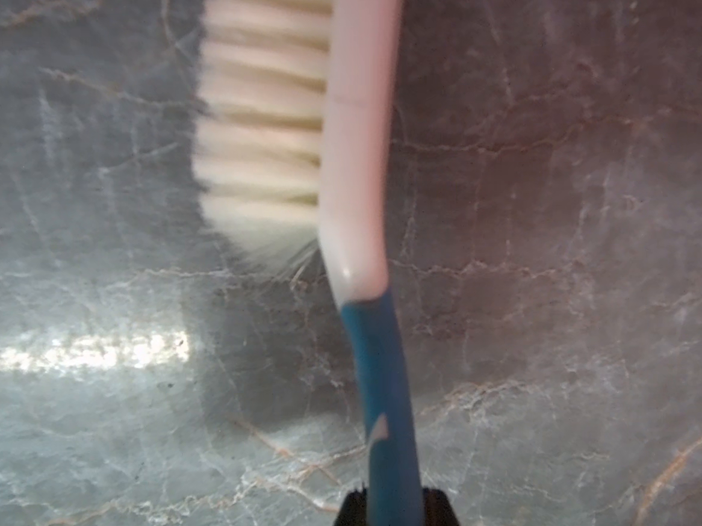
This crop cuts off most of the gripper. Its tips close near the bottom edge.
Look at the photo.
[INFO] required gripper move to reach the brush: 2.5 cm left / 9.9 cm up / 4.3 cm forward.
